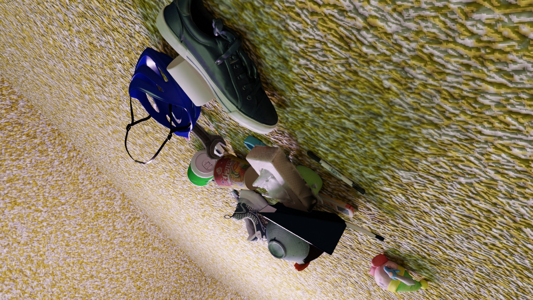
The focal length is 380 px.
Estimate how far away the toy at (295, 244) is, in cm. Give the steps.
Edges: (296, 209), (296, 269)
Physical size ≈ 17.2 cm
Apparent size = 269 − 209 = 60 px
Distance from the camera = focal length × physical size / apparent size = 380 × 17.2 / 60 = 108.9 cm
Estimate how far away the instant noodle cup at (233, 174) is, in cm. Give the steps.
Edges: (213, 175), (258, 175)
Physical size ≈ 12.3 cm
Apparent size = 258 − 213 = 45 px
Distance from the camera = focal length × physical size / apparent size = 380 × 12.3 / 45 = 103.9 cm
